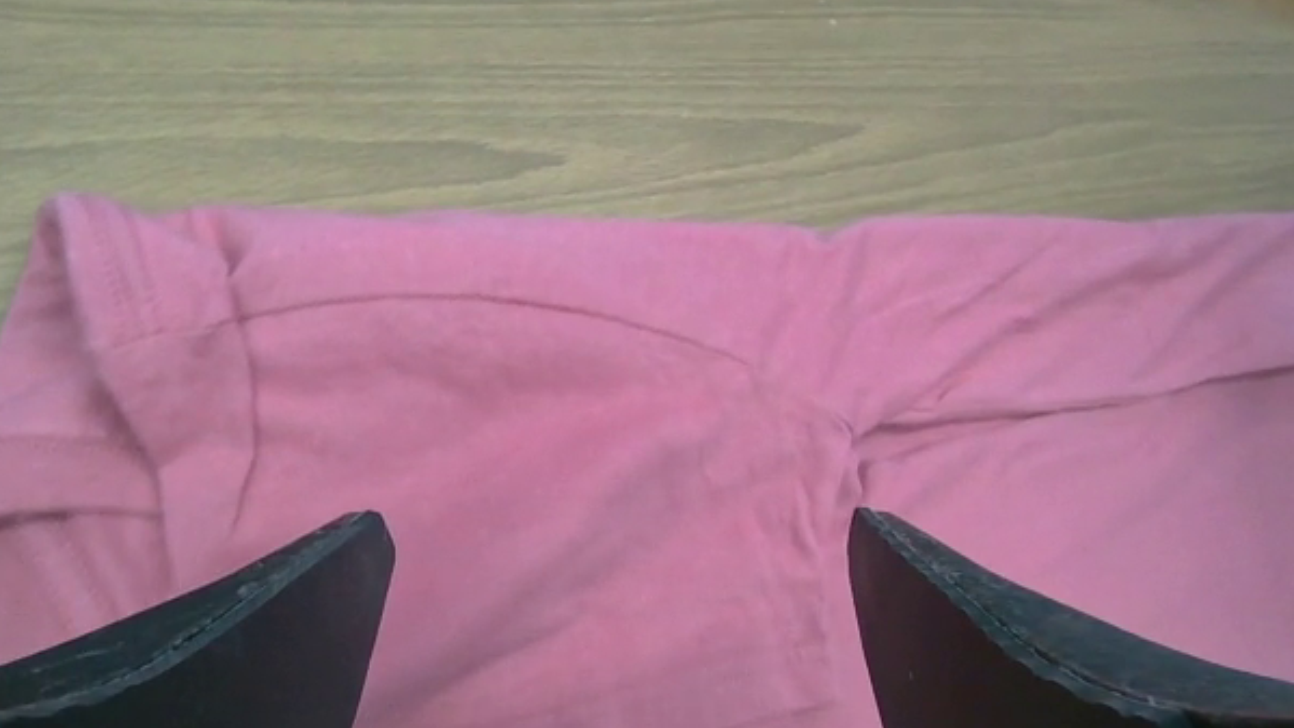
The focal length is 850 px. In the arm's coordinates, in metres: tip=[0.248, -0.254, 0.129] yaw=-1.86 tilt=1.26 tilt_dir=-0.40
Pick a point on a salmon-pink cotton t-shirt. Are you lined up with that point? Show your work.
Salmon-pink cotton t-shirt: at (618, 430)
Spot straight below the gripper: (504, 620)
Offset right in the image ≈ 0.032 m
Offset up in the image ≈ 0.061 m
Image right, in the arm's axes = (cos(yaw), sin(yaw)) = (cos(-1.86), sin(-1.86)) = (-0.285, -0.958)
Image up, in the arm's axes = (-sin(yaw), cos(yaw)) = (0.958, -0.285)
Move = offset right × image right + offset up × image up = 0.032 × (-0.285, -0.958) + 0.061 × (0.958, -0.285) = (0.049, -0.048) m
Target = tip + move = (0.248, -0.254) + (0.049, -0.048) = (0.297, -0.302) m
Length of the move = √(0.049² + (-0.048)²) = 0.069 m
Lined up (within 0.02 m)? 0.069 ≥ 0.02, so no
